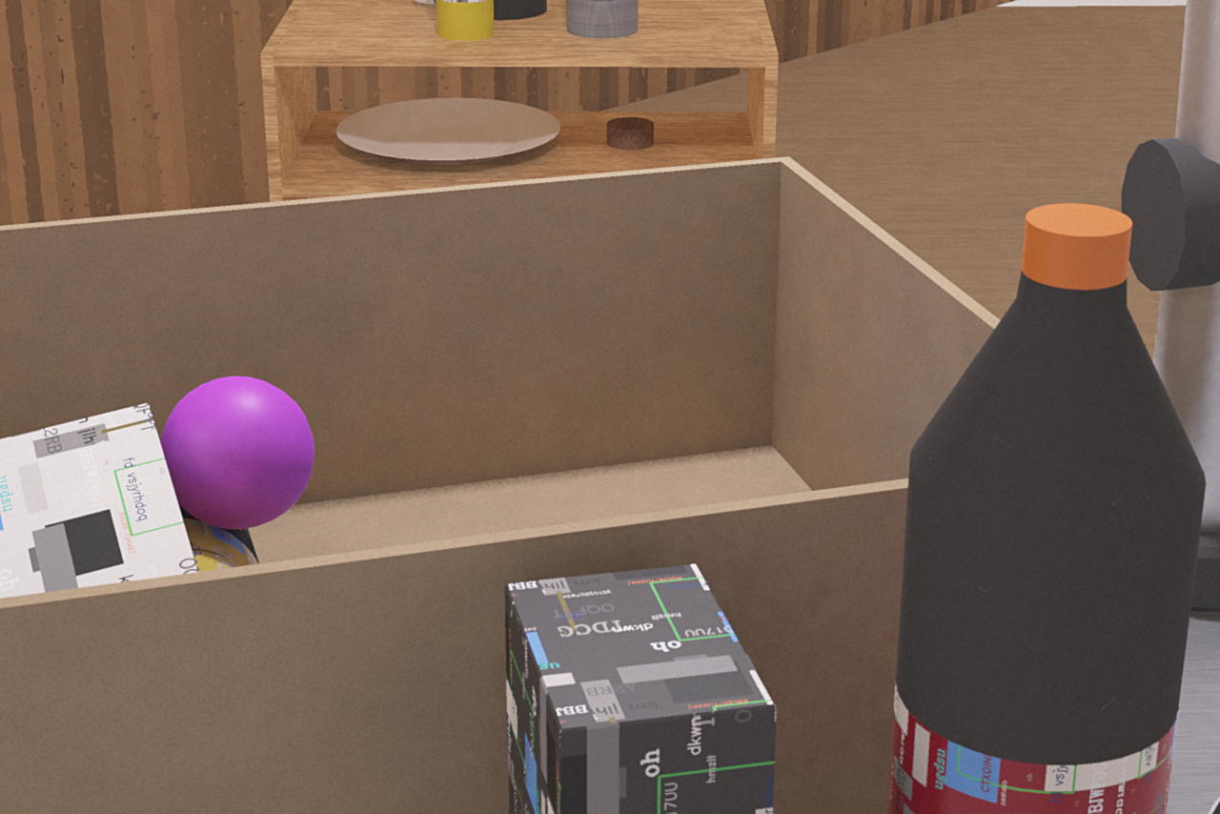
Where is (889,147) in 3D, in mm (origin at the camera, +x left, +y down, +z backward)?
(-570, -529, -4387)

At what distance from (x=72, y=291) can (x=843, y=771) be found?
475mm

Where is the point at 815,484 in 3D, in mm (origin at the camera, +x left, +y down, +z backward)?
(-111, 42, -1161)

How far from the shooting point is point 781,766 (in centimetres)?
81.5

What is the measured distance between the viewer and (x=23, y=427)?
3.574 ft

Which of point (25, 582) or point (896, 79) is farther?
point (896, 79)

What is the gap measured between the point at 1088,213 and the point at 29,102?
325.5 cm

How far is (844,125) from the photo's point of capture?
4535mm

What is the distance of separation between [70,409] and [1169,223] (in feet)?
1.797

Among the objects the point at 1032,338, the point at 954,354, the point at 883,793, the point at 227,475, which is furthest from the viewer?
the point at 954,354

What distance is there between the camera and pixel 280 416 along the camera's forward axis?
3.025 ft

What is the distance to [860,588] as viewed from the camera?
794 millimetres

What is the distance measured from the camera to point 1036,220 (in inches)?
24.37

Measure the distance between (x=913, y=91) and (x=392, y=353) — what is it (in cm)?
380.1

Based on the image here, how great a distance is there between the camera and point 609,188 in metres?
1.132

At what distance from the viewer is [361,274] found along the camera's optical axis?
1110 millimetres

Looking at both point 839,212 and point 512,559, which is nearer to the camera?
point 512,559
